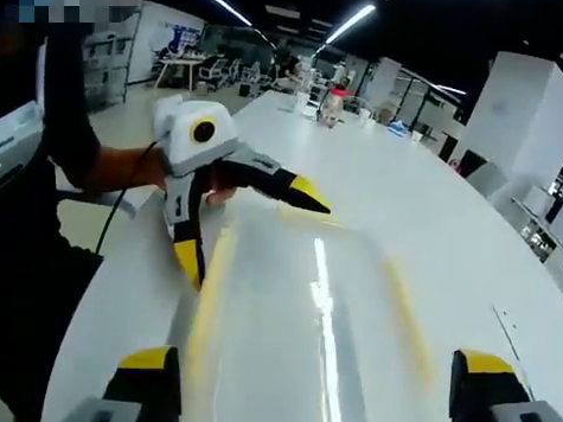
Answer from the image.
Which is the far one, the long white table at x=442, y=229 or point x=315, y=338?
The long white table at x=442, y=229 is deeper.
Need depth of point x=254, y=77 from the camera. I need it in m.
The camera is 5.309 m from point x=254, y=77.
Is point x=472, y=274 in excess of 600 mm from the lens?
no
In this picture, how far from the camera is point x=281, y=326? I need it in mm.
Approximately 206 mm.
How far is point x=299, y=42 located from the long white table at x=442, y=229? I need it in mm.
My estimate is 6682 mm.
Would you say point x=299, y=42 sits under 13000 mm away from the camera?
yes
